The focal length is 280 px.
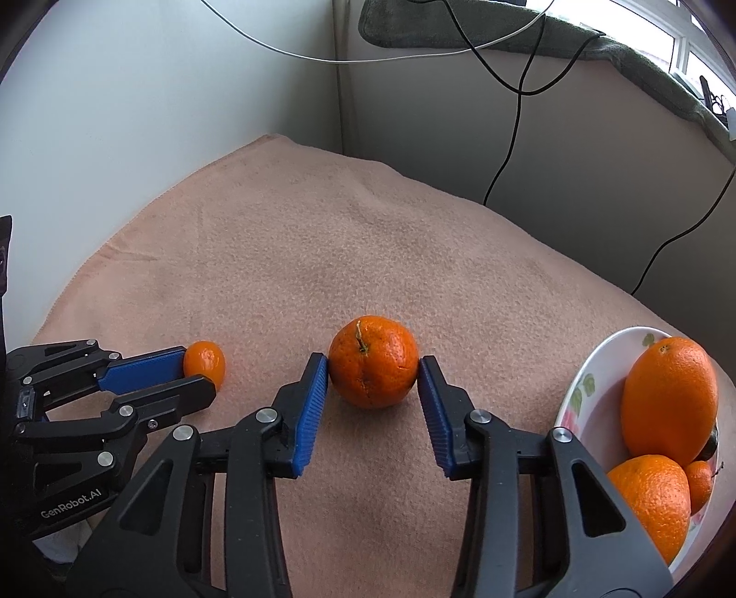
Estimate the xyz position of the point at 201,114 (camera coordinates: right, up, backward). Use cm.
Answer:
(-18.2, 19.0, -22.1)

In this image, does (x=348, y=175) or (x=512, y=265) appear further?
(x=348, y=175)

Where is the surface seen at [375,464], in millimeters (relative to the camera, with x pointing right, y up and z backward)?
(2, -78, -110)

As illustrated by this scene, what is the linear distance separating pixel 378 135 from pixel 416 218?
0.253 meters

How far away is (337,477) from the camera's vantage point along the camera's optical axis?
106mm

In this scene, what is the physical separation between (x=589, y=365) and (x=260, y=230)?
226 millimetres

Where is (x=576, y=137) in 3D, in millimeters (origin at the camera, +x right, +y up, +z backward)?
(218, 162, -208)

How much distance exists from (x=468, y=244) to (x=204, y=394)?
0.183 meters

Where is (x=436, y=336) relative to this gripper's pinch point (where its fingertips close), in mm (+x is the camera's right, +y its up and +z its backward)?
(34, 12, -17)

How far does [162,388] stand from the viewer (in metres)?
0.096

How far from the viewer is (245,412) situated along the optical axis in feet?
0.405

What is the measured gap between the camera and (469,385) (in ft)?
0.425

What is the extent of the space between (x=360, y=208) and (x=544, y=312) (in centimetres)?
15.0

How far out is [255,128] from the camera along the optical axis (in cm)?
29.2

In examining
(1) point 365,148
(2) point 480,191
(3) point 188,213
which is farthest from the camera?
(1) point 365,148

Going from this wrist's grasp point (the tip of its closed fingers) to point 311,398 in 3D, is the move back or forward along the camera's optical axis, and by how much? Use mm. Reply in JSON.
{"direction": "back", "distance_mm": 40}

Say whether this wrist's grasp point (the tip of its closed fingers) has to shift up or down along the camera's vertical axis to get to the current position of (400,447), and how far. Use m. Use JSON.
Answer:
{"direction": "down", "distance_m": 0.034}

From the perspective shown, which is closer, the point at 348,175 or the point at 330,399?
the point at 330,399

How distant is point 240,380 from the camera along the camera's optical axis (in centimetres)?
13.4

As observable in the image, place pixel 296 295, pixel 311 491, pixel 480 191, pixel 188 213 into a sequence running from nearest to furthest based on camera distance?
pixel 311 491 < pixel 296 295 < pixel 188 213 < pixel 480 191

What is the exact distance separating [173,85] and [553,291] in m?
0.378

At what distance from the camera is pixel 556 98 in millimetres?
194

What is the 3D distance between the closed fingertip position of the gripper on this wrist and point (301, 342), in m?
0.042

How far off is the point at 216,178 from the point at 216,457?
278 mm

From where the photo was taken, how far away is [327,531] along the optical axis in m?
0.090

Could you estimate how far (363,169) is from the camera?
24.4cm
